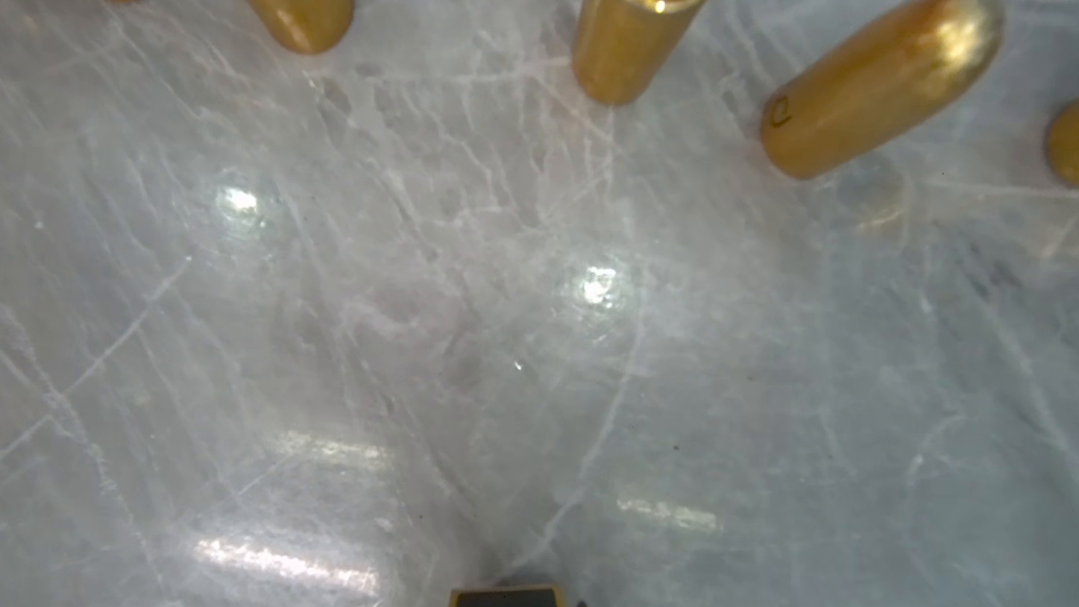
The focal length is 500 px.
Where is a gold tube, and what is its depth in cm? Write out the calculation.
Pixel: (918, 54)
Endpoints: (856, 32), (912, 126)
Size in pixels = sqrt((912 - 856)**2 + (126 - 32)**2) = 109 px
Actual size ~ 1.8 cm
Distance from the camera = focal length * actual size / size in pixels = 500 * 1.8 / 109 = 8.3 cm
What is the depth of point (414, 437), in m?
0.112
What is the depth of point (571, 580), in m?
0.115
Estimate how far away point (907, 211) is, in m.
0.111
